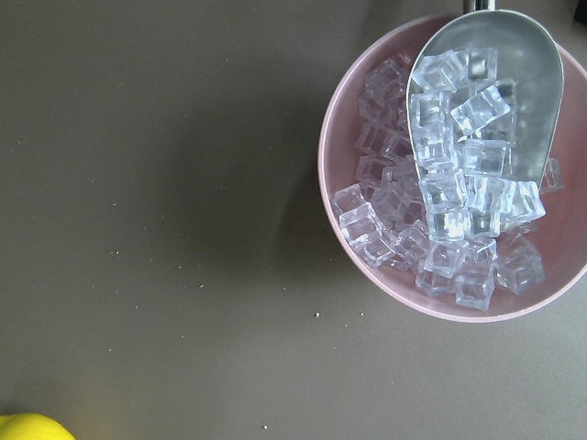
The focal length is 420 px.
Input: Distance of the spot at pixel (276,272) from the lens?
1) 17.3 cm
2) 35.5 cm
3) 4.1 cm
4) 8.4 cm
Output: 2) 35.5 cm
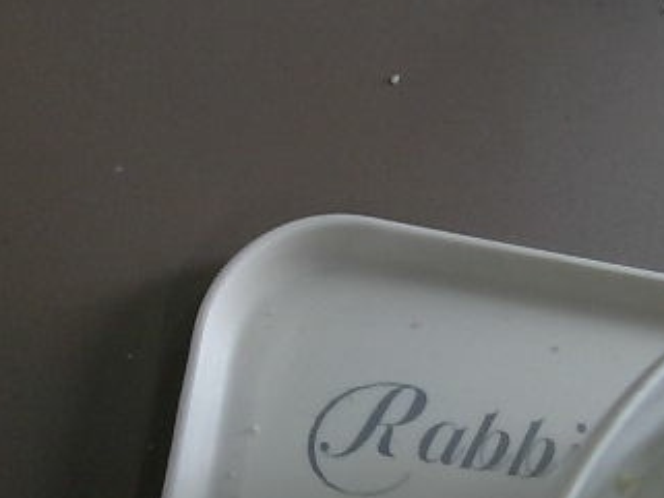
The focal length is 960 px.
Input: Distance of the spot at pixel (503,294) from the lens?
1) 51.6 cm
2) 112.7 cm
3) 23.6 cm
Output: 3) 23.6 cm
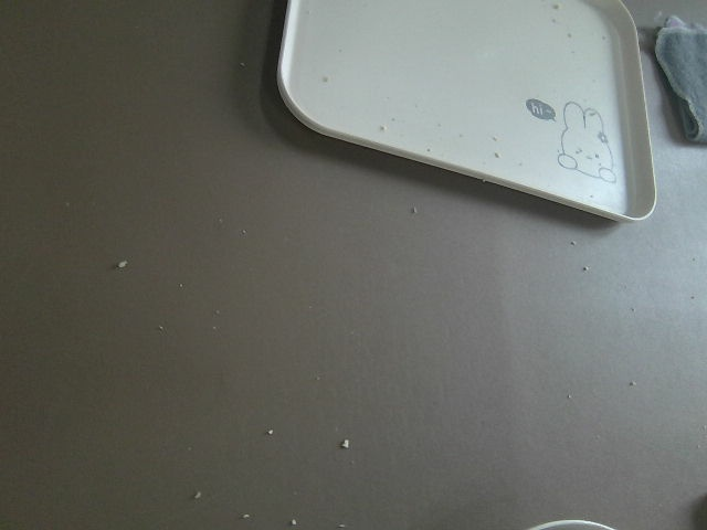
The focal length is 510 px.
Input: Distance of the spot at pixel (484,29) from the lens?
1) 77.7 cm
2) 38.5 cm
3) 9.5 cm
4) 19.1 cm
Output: 2) 38.5 cm
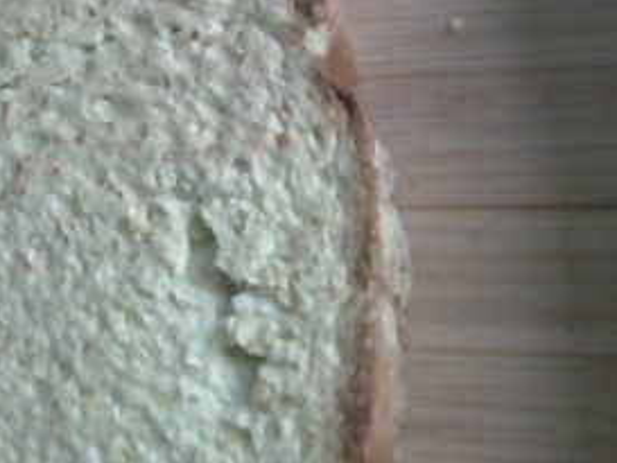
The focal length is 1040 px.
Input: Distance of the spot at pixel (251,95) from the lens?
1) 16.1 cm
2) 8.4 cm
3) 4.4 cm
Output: 1) 16.1 cm
